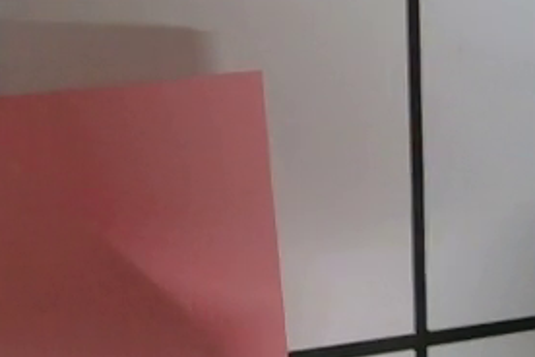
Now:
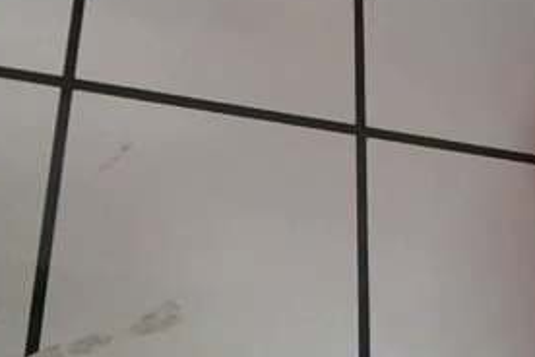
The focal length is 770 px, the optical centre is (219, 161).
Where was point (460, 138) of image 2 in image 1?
out of view
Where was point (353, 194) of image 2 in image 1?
out of view
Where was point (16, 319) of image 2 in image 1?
out of view
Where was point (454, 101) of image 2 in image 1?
out of view
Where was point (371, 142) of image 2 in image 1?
out of view
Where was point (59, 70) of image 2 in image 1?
out of view
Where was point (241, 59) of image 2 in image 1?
out of view
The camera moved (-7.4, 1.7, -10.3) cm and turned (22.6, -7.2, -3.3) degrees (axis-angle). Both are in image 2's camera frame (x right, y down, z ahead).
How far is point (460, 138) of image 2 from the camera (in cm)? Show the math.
In image 1: out of view, so can't triangulate
Depth: about 27.3 cm
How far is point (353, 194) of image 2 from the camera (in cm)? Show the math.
In image 1: out of view, so can't triangulate
Depth: about 25.4 cm
